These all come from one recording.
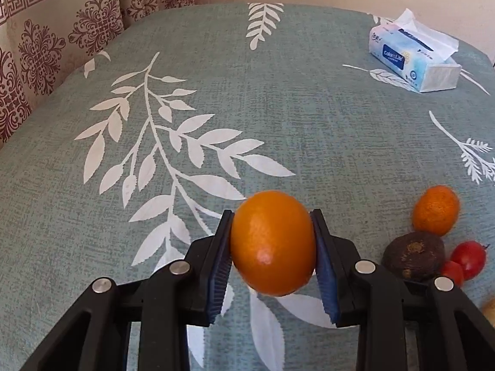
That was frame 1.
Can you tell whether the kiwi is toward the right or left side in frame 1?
right
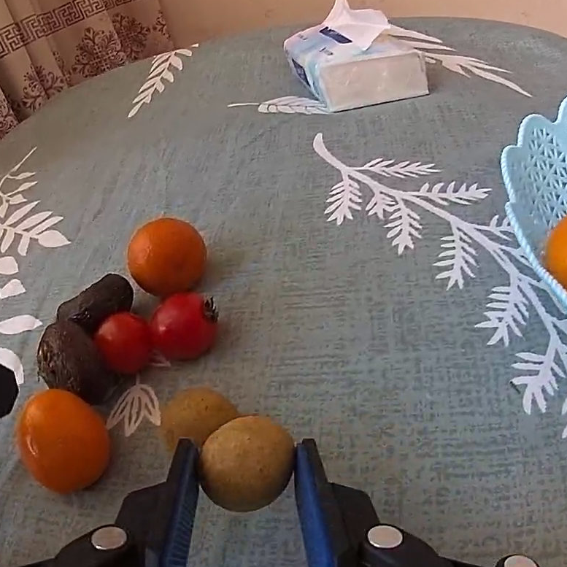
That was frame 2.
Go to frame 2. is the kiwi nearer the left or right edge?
left
